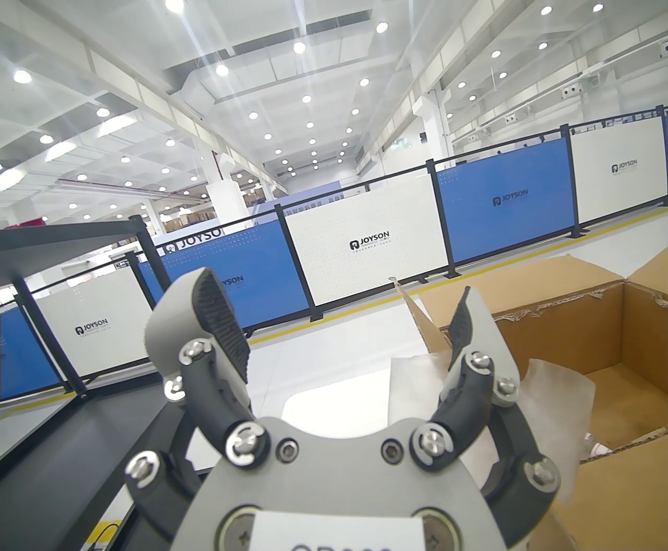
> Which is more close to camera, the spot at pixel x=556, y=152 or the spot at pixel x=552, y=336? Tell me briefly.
Looks like the spot at pixel x=552, y=336.
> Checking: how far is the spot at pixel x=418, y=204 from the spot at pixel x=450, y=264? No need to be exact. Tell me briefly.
Best guess: 0.7 m.
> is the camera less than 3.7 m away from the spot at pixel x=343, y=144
No
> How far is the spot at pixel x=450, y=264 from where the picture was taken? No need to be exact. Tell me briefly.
It's about 2.6 m away.
